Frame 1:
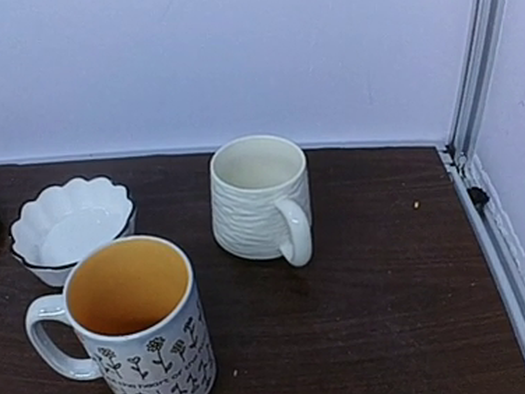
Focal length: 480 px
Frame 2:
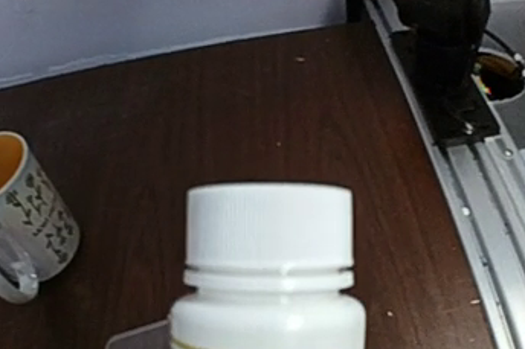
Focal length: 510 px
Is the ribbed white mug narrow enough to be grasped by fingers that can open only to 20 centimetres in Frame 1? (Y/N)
Y.
